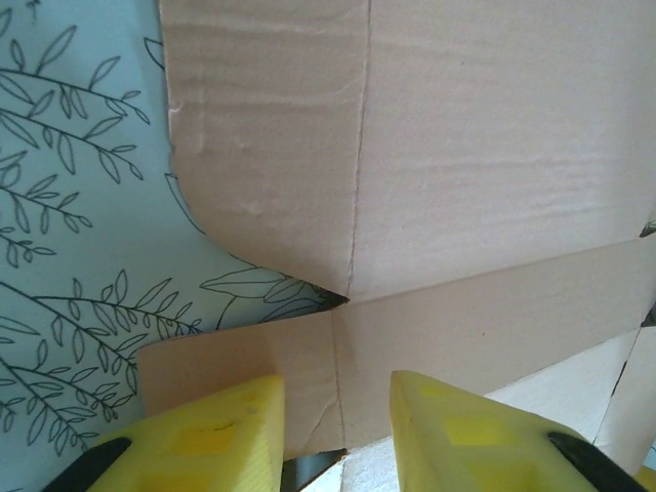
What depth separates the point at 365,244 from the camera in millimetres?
106

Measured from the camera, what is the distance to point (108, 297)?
79mm

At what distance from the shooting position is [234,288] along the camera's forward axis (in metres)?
0.092

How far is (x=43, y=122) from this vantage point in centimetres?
6.6

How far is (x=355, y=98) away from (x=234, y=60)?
29 millimetres

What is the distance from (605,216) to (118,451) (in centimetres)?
18.1

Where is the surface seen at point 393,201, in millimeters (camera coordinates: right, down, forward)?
(16, -12, 106)

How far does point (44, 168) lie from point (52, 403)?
0.154 feet

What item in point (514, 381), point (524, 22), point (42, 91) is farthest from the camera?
point (514, 381)

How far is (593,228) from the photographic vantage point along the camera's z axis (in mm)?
159

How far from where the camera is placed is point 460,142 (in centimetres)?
11.2

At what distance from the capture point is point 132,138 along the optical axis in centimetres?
7.3

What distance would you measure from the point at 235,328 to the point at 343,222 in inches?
1.44

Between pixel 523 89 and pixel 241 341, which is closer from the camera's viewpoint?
pixel 241 341

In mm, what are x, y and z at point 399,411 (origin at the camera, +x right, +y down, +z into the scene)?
(14, 35, 84)

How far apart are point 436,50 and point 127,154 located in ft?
0.251

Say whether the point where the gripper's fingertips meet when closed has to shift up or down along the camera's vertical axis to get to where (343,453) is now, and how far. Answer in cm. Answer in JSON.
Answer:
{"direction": "down", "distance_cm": 2.7}

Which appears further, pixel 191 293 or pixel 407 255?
pixel 407 255

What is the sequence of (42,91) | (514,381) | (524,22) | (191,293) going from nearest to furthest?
(42,91)
(191,293)
(524,22)
(514,381)

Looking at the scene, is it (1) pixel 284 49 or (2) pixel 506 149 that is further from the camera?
(2) pixel 506 149

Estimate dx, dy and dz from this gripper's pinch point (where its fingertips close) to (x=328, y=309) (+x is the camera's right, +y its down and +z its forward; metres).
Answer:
(-0.003, -0.018, 0.012)

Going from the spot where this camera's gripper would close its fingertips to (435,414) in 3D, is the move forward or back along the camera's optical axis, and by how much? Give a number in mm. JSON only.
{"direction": "back", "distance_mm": 24}

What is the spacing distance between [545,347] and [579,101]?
9.6 cm

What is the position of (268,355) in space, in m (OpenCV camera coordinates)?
(-0.015, 0.026, 0.096)

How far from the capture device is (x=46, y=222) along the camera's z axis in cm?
7.0

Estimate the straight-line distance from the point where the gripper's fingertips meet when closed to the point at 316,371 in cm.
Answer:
1.2

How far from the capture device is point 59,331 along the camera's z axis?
0.077m
